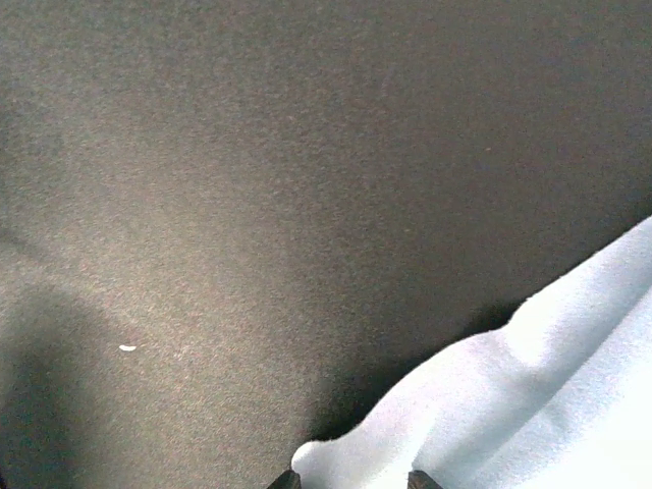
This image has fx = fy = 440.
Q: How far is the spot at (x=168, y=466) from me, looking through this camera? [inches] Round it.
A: Somewhere near 4 inches.
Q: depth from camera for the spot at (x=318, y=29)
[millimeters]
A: It's about 84 millimeters away.
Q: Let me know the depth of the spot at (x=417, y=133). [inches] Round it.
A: 3 inches, roughly.
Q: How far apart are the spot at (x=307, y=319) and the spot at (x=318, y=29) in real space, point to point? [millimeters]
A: Around 60 millimeters.
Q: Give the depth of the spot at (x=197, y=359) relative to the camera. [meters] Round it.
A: Somewhere near 0.10 meters.
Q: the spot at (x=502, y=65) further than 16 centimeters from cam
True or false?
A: False.
